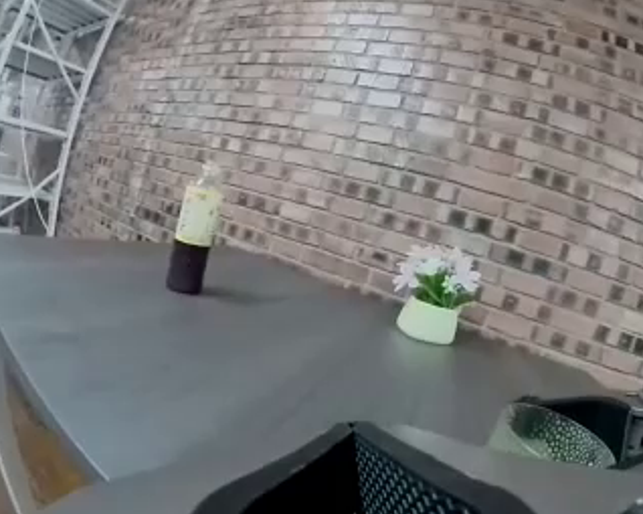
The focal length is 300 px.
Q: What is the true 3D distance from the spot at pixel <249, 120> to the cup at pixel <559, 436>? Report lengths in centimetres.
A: About 120.9 cm.
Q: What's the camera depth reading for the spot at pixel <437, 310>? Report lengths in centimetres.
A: 58.7 cm, roughly.
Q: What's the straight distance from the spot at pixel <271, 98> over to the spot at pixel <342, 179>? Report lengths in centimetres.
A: I get 43.3 cm.
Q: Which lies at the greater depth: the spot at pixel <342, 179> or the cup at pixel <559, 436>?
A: That's the spot at pixel <342, 179>.
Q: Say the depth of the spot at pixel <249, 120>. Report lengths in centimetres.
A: Roughly 108.9 cm.
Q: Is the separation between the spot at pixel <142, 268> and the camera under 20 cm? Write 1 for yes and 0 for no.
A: 0
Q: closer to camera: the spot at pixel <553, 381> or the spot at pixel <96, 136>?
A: the spot at pixel <553, 381>
